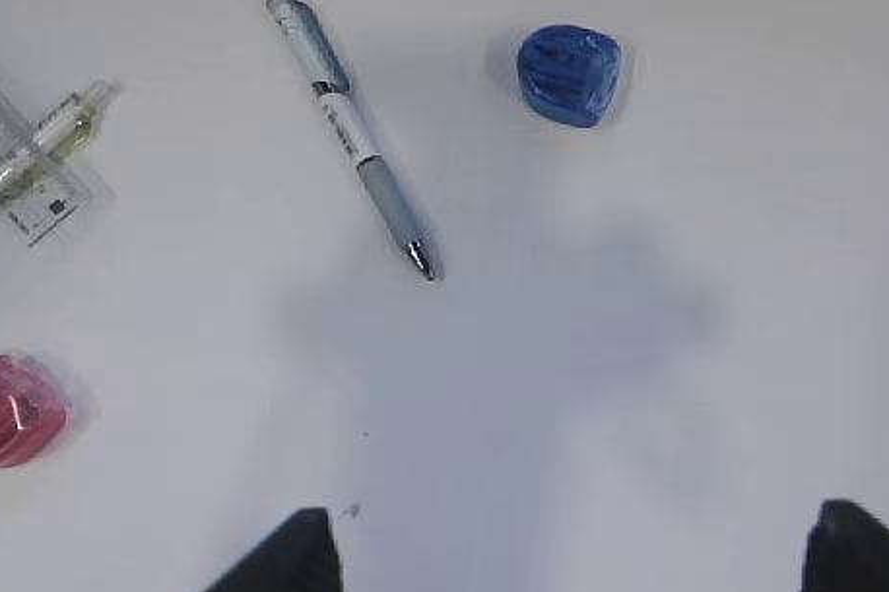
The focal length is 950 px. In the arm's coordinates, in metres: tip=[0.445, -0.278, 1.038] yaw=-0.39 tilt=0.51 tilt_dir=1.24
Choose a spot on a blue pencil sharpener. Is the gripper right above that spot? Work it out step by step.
Blue pencil sharpener: at (567, 63)
Going straight down, the gripper lands at: (576, 450)
Error right in the image ≈ -0.002 m
Error up in the image ≈ 0.157 m
Image right, in the arm's axes = (cos(yaw), sin(yaw)) = (cos(-0.39), sin(-0.39)) = (0.925, -0.380)
Image up, in the arm's axes = (-sin(yaw), cos(yaw)) = (0.380, 0.925)
Move = error right · image right + error up · image up = -0.002 · (0.925, -0.380) + 0.157 · (0.380, 0.925) = (0.058, 0.146) m
Goal = tip + move = (0.445, -0.278) + (0.058, 0.146) = (0.503, -0.132) m
Length of the move = √(0.058² + 0.146²) = 0.157 m
Lined up (within 0.02 m)? 0.157 ≥ 0.02, so no
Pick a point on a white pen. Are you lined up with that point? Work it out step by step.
White pen: at (296, 20)
Going straight down, the gripper lands at: (576, 450)
Error right in the image ≈ -0.115 m
Error up in the image ≈ 0.179 m
Image right, in the arm's axes = (cos(yaw), sin(yaw)) = (cos(-0.39), sin(-0.39)) = (0.925, -0.380)
Image up, in the arm's axes = (-sin(yaw), cos(yaw)) = (0.380, 0.925)
Move = error right · image right + error up · image up = -0.115 · (0.925, -0.380) + 0.179 · (0.380, 0.925) = (-0.038, 0.209) m
Goal = tip + move = (0.445, -0.278) + (-0.038, 0.209) = (0.407, -0.069) m
Length of the move = √((-0.038)² + 0.209²) = 0.212 m
Lined up (within 0.02 m)? 0.212 ≥ 0.02, so no
